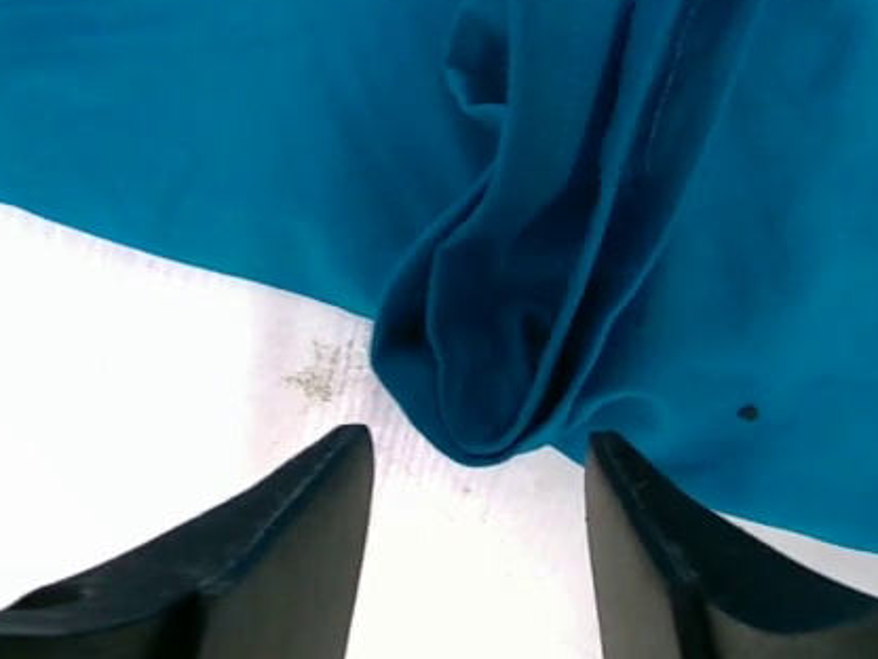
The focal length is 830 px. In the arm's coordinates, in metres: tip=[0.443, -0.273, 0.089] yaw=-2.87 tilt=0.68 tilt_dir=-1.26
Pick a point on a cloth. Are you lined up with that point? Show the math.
Cloth: pixel (781, 176)
Spot straight below the gripper: (488, 396)
Error right in the image ≈ 0.061 m
Error up in the image ≈ 0.048 m
Image right, in the arm's axes = (cos(yaw), sin(yaw)) = (cos(-2.87), sin(-2.87)) = (-0.963, -0.268)
Image up, in the arm's axes = (-sin(yaw), cos(yaw)) = (0.268, -0.963)
Move = error right × image right + error up × image up = 0.061 × (-0.963, -0.268) + 0.048 × (0.268, -0.963) = (-0.046, -0.063) m
New position = tip + move = (0.443, -0.273) + (-0.046, -0.063) = (0.397, -0.336) m
Length of the move = √((-0.046)² + (-0.063)²) = 0.078 m
Lined up (within 0.02 m)? 0.078 ≥ 0.02, so no
